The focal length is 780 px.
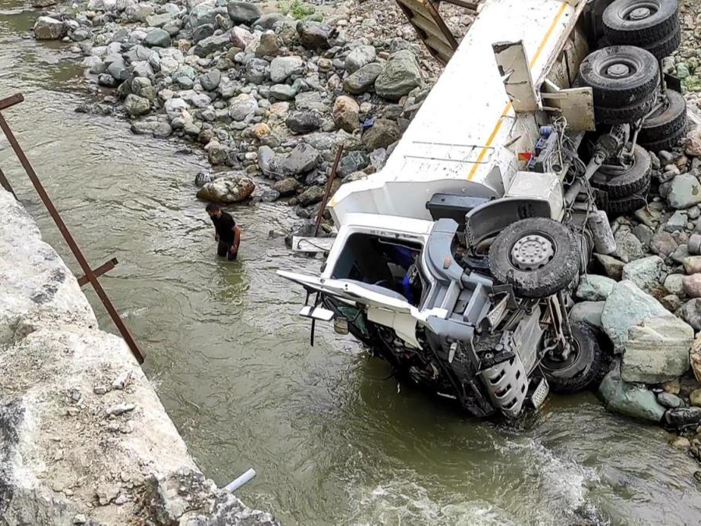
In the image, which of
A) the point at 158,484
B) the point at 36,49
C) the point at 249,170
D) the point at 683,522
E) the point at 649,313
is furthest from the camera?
the point at 36,49

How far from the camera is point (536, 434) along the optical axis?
6.56 m

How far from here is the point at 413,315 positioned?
538 centimetres

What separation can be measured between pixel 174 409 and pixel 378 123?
5.02 meters

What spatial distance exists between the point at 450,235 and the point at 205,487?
3.00m

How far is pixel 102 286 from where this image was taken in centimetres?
870

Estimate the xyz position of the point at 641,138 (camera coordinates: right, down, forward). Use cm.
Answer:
(313, -134, 849)

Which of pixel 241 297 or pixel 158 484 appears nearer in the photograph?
pixel 158 484

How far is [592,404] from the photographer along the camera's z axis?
6.85 meters

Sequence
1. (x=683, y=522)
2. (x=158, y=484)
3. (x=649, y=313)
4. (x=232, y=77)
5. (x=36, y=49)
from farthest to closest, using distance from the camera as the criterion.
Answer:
(x=36, y=49), (x=232, y=77), (x=649, y=313), (x=683, y=522), (x=158, y=484)

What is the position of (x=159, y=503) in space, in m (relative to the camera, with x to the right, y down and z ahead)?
(-0.79, 0.99, 3.18)

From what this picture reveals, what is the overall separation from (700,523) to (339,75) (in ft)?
27.9

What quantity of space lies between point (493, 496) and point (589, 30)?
5.04m

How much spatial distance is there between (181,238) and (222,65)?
4656 millimetres

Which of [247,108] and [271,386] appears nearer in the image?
[271,386]

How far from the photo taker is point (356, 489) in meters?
6.18

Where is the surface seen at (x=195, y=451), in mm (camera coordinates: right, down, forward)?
(-1333, 1616, 6622)

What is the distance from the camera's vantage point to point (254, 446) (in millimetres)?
6665

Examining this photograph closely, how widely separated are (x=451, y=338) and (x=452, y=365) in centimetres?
32

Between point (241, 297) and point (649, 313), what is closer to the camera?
point (649, 313)

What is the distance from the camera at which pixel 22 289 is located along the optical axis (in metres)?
4.38

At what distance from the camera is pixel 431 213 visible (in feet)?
20.3

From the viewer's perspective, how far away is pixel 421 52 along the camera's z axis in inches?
485
